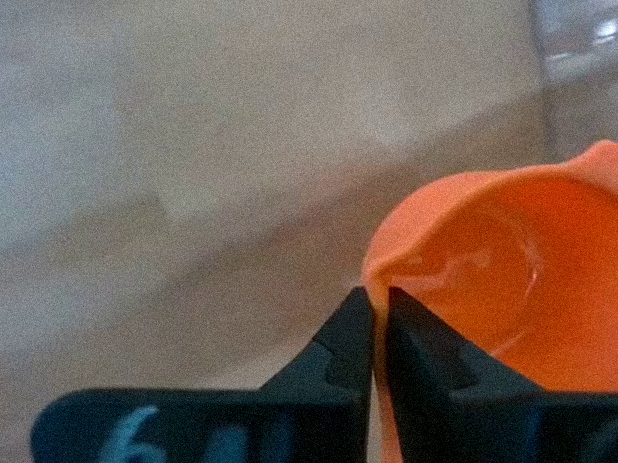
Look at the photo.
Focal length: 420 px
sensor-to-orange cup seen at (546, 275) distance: 0.127 m
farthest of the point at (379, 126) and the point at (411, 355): the point at (379, 126)
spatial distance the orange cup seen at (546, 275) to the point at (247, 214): 0.100 m
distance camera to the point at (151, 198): 0.134 m
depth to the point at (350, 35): 0.137 m
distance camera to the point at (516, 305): 0.133 m
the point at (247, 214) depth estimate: 0.143 m
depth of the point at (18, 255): 0.128 m
